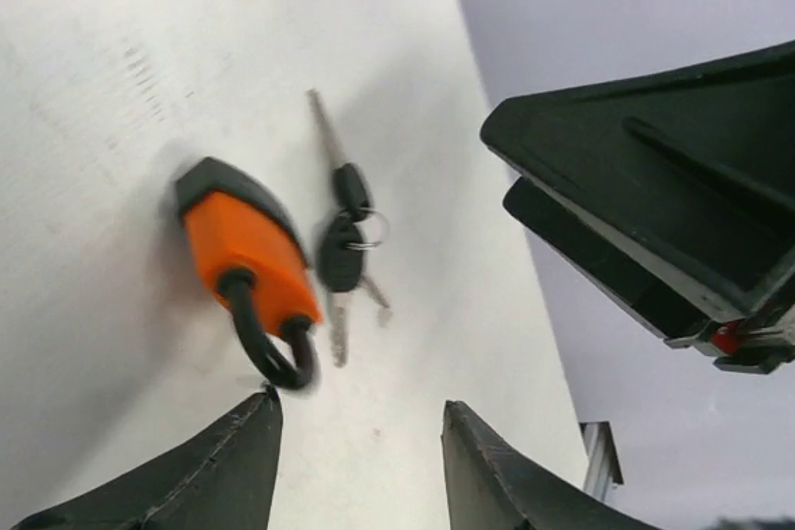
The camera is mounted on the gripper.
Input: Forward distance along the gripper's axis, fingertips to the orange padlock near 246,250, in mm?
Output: 38 millimetres
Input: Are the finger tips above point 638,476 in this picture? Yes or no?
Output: yes
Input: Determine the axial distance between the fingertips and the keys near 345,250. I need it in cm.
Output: 9.9 centimetres
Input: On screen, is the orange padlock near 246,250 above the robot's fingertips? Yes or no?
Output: yes
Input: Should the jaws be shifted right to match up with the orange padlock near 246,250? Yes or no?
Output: no
